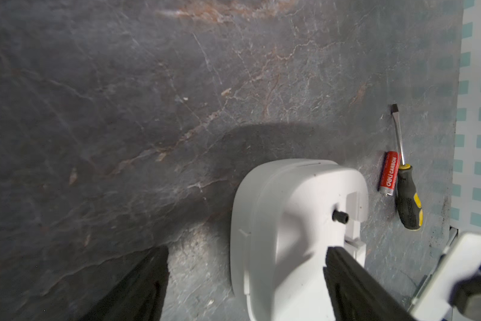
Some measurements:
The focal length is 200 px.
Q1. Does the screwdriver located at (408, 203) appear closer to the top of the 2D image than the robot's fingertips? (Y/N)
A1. Y

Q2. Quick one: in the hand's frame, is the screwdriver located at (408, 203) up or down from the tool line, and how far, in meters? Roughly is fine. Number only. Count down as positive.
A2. 0.09

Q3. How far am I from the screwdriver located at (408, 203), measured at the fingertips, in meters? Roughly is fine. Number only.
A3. 0.26

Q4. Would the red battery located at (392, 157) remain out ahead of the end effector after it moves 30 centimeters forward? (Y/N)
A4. N

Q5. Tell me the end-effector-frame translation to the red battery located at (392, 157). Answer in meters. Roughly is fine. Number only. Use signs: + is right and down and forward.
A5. [0.17, 0.03, 0.14]

